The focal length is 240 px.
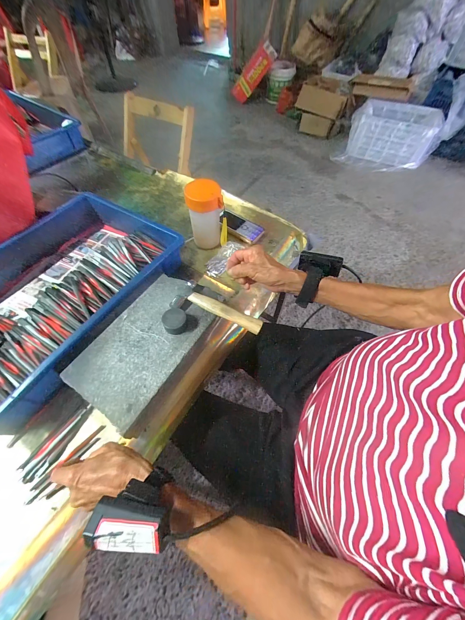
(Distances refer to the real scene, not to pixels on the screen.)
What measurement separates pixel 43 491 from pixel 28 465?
4.1 centimetres

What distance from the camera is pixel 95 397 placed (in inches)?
12.92

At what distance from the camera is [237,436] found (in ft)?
1.39

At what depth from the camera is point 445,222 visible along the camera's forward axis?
1.51 m

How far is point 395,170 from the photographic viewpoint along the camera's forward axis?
1.80 m

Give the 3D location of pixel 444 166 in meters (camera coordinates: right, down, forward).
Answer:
(1.559, -1.059, 1.790)

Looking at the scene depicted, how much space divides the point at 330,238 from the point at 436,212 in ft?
2.64

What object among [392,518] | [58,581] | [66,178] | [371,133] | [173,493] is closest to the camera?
[392,518]

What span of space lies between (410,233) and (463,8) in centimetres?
147.4

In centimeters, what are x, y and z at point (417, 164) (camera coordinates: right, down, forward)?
(135.7, -106.9, 178.0)

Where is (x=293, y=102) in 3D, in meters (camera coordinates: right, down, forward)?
(0.530, -1.801, 2.106)

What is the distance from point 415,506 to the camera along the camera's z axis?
0.532 feet

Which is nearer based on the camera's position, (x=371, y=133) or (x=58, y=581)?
(x=58, y=581)

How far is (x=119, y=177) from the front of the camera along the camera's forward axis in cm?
70.5

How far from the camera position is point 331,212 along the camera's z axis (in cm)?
154.8

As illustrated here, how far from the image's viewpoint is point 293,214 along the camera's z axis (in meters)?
1.49

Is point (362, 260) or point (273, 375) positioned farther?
point (362, 260)

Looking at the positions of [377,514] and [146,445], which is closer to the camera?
[377,514]

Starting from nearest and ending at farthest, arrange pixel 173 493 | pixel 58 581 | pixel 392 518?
pixel 392 518
pixel 173 493
pixel 58 581

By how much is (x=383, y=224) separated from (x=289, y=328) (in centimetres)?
141.0

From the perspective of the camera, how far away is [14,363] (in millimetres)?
378

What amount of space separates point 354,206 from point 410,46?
4.062 ft

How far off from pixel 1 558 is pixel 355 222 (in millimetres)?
1799
